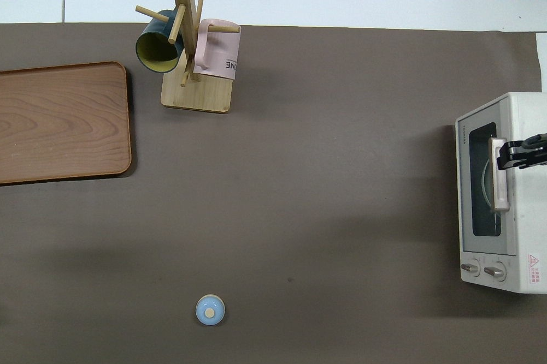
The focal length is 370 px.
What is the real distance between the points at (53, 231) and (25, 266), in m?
0.098
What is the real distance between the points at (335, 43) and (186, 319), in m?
0.730
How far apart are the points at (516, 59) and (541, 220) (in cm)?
45.3
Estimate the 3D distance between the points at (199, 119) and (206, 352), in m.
0.528
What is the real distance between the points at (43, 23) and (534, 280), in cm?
113.8
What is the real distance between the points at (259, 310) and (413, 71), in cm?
66.6
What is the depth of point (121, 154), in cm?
85.1
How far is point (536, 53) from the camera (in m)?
0.890
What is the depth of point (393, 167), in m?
0.855
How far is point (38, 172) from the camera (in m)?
0.847
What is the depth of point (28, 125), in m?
0.857
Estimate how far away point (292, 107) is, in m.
0.875
